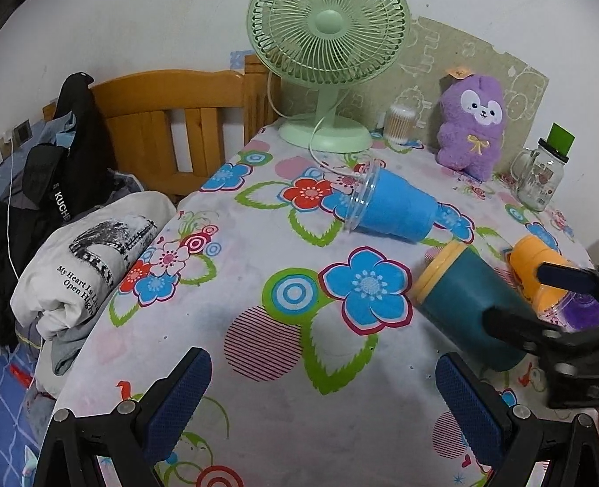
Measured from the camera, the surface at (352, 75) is 0.325 m away.
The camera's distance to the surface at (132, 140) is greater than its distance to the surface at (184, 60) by 0.143 m.
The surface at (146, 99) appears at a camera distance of 0.551 m.
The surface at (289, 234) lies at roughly 0.272 m from the camera.
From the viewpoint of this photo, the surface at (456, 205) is 0.348 m away.
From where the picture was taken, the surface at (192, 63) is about 0.505 m away.
